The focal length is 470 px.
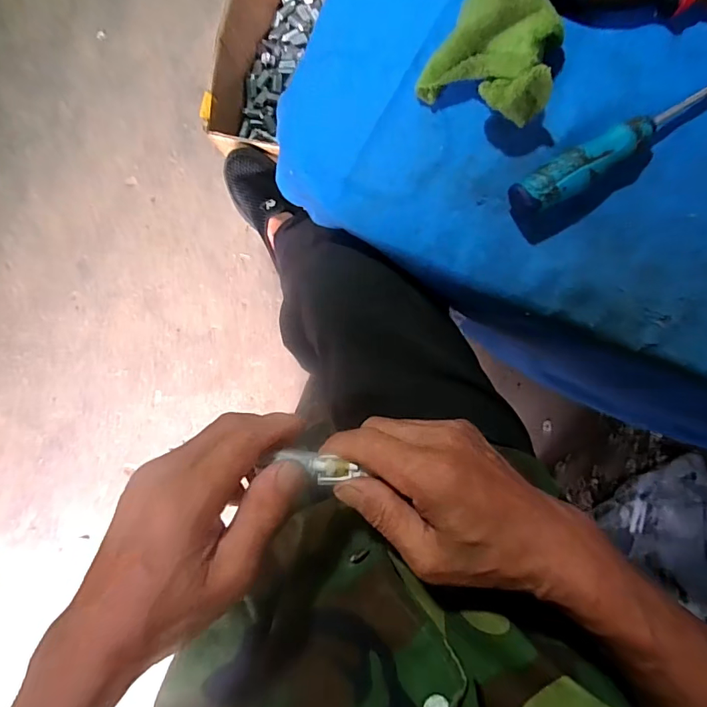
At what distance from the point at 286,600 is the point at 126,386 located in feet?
2.572

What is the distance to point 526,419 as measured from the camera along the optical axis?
948 mm

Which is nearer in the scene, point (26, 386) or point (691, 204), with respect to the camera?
point (691, 204)

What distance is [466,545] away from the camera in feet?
0.847

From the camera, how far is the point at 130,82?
0.988 m

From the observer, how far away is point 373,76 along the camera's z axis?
32.7 centimetres

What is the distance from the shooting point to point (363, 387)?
1.191 feet

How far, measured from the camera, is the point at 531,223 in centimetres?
31.3

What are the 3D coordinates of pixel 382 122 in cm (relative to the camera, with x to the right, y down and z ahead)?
(2.1, -17.0, 32.9)

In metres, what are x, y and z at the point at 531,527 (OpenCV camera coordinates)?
(0.097, 0.093, 0.262)

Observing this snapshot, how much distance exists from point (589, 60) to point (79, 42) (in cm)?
111.5

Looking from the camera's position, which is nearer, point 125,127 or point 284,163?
point 284,163

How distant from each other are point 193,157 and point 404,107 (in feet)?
2.578

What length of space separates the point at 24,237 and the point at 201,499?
1.029 m

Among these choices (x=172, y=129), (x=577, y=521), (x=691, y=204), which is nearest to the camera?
(x=577, y=521)

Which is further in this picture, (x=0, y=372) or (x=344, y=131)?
(x=0, y=372)

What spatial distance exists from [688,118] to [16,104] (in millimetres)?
1261

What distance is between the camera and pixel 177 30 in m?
0.970

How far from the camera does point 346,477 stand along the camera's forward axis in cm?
28.3

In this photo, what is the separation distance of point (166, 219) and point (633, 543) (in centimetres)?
112.9

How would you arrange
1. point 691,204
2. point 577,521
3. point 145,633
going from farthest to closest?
point 691,204 → point 577,521 → point 145,633

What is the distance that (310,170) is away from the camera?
337 millimetres

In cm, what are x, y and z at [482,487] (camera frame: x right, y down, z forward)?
(7.0, 7.1, 25.7)
